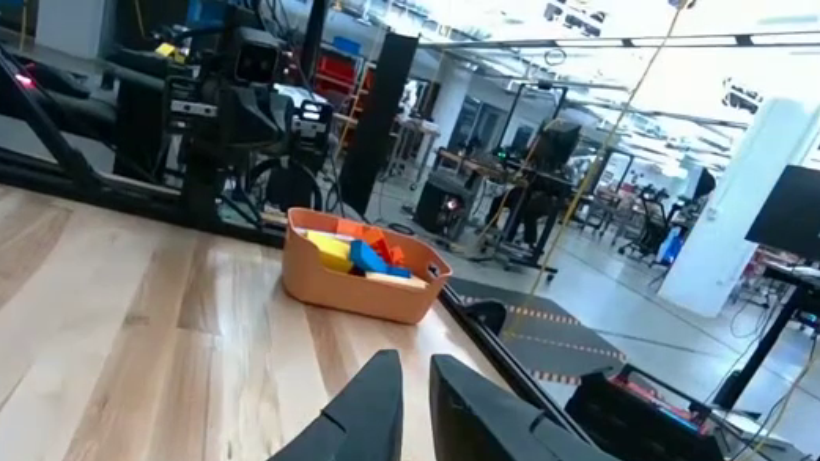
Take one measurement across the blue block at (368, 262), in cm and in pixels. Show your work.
Actual span ~ 4.7 cm
Endpoints: (351, 245), (379, 273)
Span in pixels = sqrt((379 - 351)**2 + (273 - 245)**2) = 40 px
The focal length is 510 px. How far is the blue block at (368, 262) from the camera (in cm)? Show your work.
Distance from the camera = focal length * actual span / span in pixels = 510 * 4.7 / 40 = 59.9 cm
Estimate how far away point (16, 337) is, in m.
0.37
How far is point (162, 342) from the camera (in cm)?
42.7
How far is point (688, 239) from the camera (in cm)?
477.8
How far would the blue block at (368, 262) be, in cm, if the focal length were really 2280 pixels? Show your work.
Distance from the camera = focal length * actual span / span in pixels = 2280 * 4.7 / 40 = 267.9 cm
